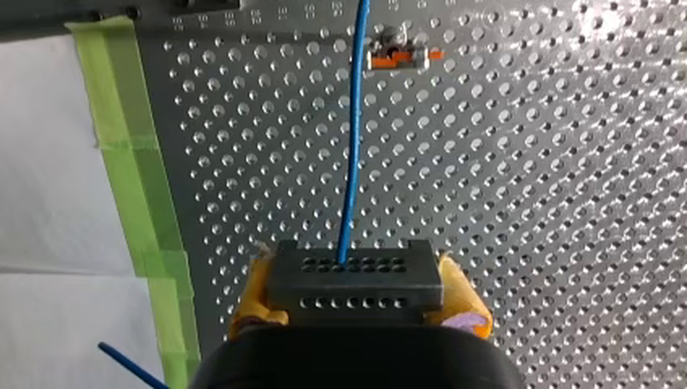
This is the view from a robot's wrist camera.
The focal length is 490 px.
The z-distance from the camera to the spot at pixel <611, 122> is 14.3 in.
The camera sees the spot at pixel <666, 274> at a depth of 15.9 in.
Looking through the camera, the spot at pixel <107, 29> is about 14.6 in away.
